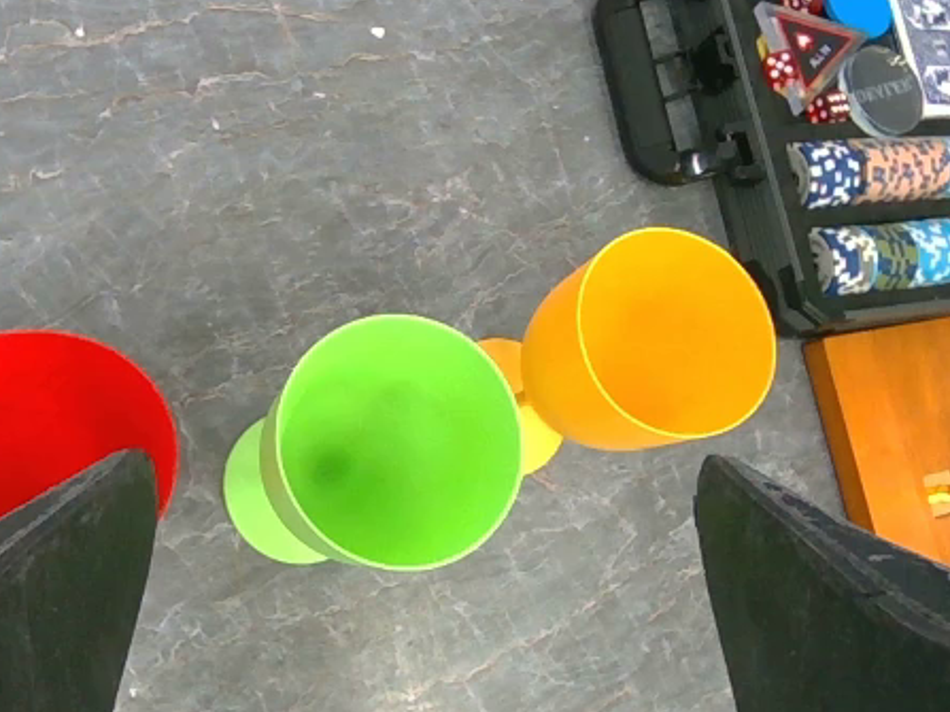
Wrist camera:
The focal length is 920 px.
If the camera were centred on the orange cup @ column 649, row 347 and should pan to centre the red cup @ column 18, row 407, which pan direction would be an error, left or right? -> right
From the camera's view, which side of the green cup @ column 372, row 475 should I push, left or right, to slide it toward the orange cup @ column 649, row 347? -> left
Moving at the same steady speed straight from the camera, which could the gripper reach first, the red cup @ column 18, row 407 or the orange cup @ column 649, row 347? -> the red cup
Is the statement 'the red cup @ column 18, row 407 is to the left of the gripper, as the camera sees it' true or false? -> true
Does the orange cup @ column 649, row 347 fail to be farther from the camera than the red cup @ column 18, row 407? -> no
